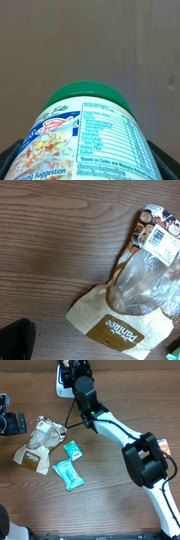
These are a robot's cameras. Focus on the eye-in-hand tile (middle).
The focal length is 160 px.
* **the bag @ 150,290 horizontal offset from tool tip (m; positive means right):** 0.05
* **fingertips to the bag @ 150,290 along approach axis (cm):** 11
